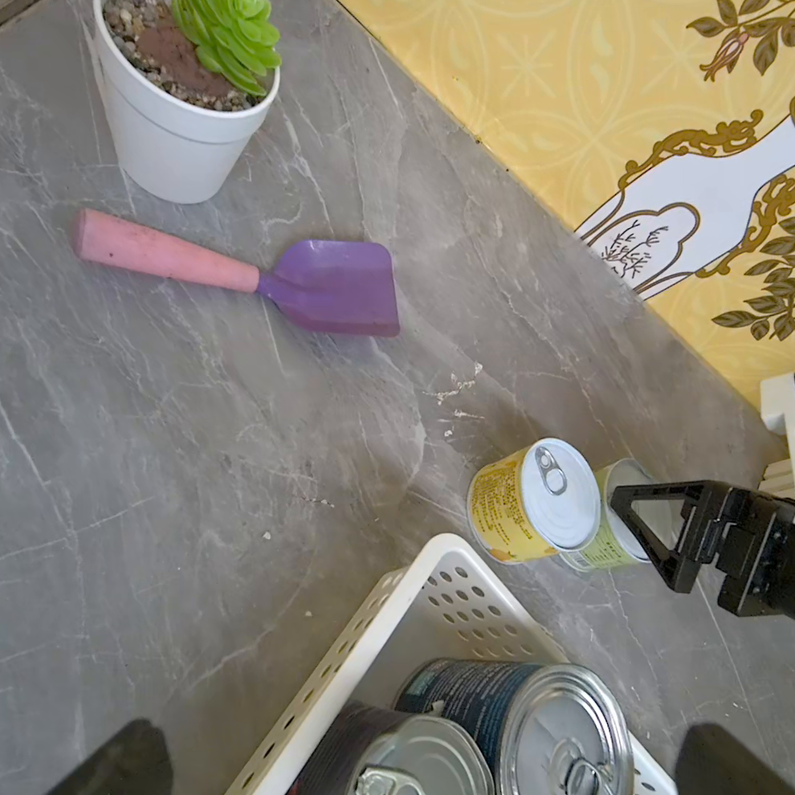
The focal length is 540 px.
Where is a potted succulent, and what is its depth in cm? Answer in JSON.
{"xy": [188, 66], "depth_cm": 28.5}
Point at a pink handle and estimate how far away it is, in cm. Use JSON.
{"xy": [113, 239], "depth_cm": 29.3}
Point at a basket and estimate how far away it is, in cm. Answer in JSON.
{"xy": [439, 608], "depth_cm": 34.6}
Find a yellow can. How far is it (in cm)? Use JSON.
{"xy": [536, 500], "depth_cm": 36.1}
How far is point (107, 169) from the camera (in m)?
0.33
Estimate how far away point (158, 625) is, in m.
0.28
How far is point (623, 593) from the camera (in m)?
0.47
